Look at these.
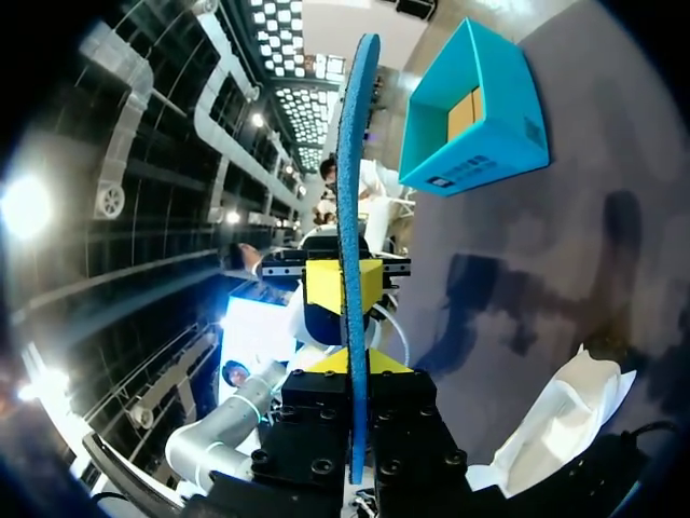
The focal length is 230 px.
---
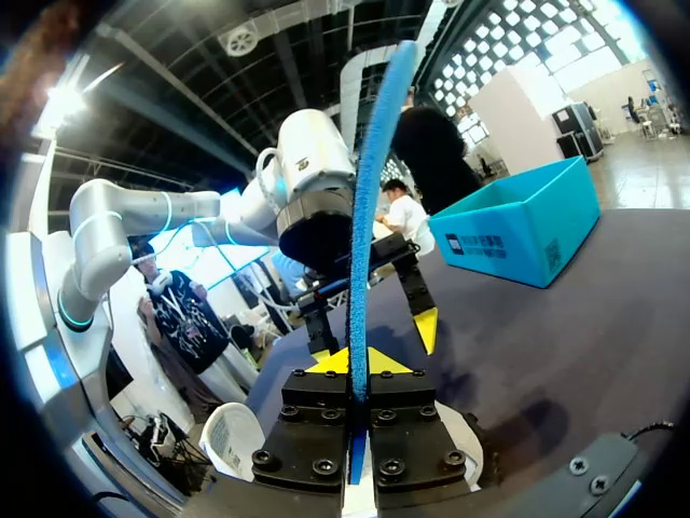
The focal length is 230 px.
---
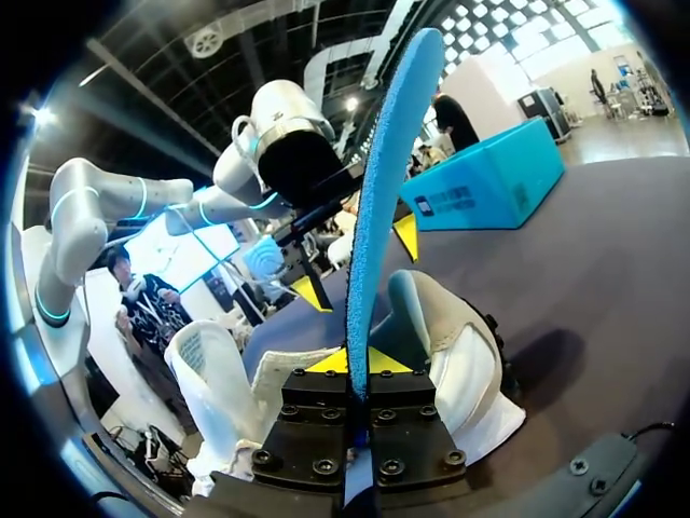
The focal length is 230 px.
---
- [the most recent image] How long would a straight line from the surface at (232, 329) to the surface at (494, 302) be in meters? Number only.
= 4.29
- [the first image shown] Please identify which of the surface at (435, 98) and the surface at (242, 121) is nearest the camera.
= surface at (435, 98)
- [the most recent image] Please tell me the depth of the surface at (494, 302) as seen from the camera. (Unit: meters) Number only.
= 0.22
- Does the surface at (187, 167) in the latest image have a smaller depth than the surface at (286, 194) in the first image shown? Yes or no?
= Yes
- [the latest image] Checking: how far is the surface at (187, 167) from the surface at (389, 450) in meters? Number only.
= 6.64
